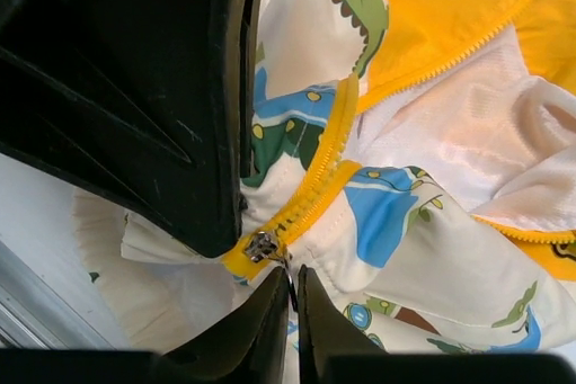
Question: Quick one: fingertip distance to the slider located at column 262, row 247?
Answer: 1.7 centimeters

